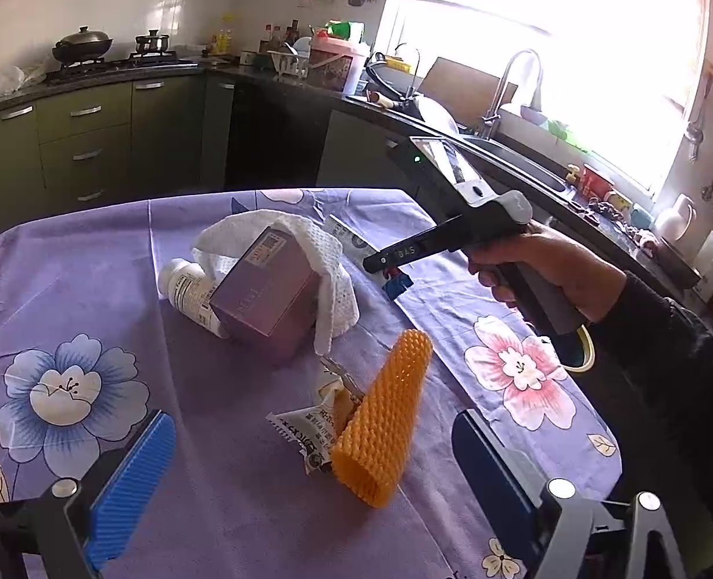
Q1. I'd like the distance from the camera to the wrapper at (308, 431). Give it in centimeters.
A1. 22.5

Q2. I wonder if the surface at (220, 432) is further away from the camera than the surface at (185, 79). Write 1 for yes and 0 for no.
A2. 0

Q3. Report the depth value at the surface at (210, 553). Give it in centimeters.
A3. 16.3

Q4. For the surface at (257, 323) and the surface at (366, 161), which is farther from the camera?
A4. surface at (366, 161)

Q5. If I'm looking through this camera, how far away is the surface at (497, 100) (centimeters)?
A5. 115.4

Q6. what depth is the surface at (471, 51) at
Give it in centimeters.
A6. 133.1

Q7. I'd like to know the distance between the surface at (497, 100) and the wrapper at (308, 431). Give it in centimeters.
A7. 136.8

